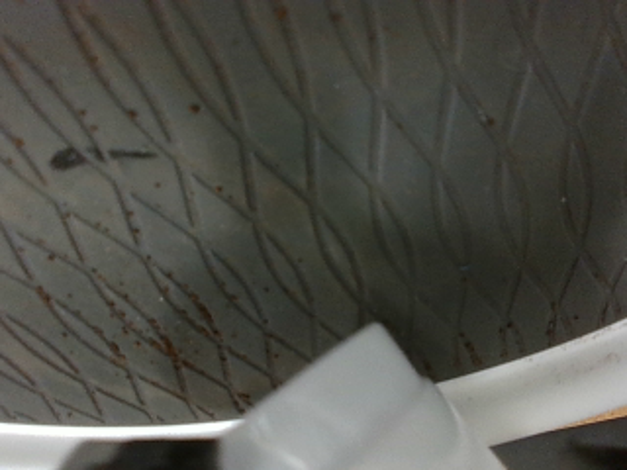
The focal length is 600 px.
Q: Work out how far the spot at (430, 42) is from the camera's viewpoint. A rough figure will do.
A: 0.08 m
Q: What's the camera's distance to the spot at (75, 32)? A rough figure will do.
A: 0.07 m
Q: Which sits in front relative to the camera, the spot at (140, 44) or the spot at (106, 406)?
A: the spot at (140, 44)
